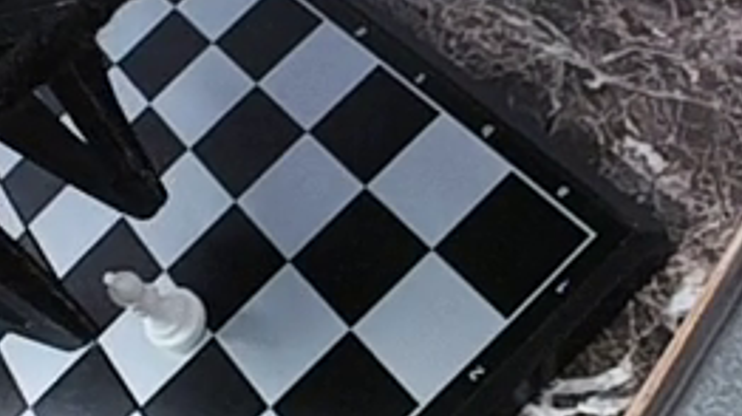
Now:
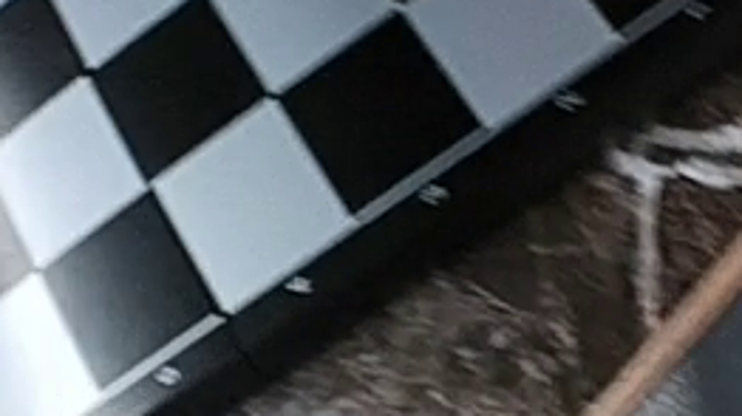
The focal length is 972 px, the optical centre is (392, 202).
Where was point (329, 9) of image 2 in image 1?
[304, 339]
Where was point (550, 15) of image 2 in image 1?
[458, 314]
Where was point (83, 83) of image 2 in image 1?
out of view
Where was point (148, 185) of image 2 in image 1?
out of view
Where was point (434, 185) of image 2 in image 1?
out of view
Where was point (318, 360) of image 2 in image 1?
out of view
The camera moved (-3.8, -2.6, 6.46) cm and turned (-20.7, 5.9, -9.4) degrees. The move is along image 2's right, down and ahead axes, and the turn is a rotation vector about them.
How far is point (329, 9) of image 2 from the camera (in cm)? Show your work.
Match in image 1: (304, 339)
Lens distortion: small
Corrected for the turn = (304, 339) rotated by (20.7, -5.9, 9.4) degrees = (206, -42)
Disparity in x = 206 - 329 = -123 px
Pixels from centre = 206 - 392 = -186 px
Depth = (focal length * move right - pixels from centre * move ahead) / disparity = (972 * (-3.8) - (-186) * 6.46) / (-123) = (-3693.6 - (-1201.56)) / (-123) = -2492.04 / (-123) = 20.3 cm
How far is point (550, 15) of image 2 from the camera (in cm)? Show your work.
Match in image 1: (458, 314)
Lens distortion: small
Corrected for the turn = (458, 314) rotated by (20.7, -5.9, 9.4) degrees = (367, -40)
Disparity in x = 367 - 550 = -183 px
Pixels from centre = 367 - 392 = -25 px
Depth = (focal length * move right - pixels from centre * move ahead) / disparity = (972 * (-3.8) - (-25) * 6.46) / (-183) = (-3693.6 - (-161.5)) / (-183) = -3532.1 / (-183) = 19.3 cm
